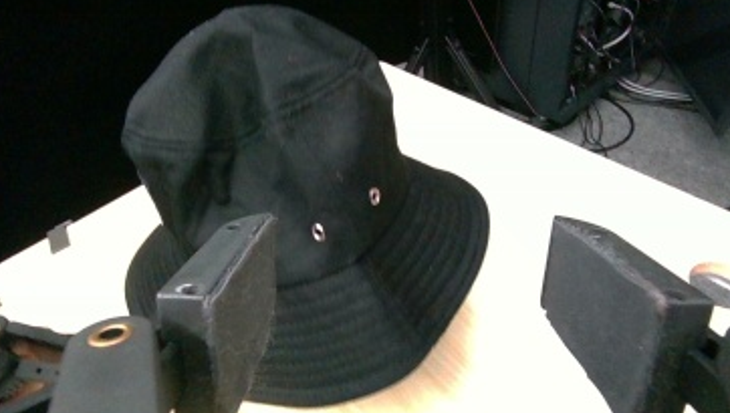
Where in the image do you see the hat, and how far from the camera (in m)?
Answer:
(283, 170), 0.225 m
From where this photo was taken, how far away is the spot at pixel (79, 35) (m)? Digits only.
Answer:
0.958
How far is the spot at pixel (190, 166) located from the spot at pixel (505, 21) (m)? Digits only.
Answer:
1.419
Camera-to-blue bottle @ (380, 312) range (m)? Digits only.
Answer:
No blue bottle in this image.
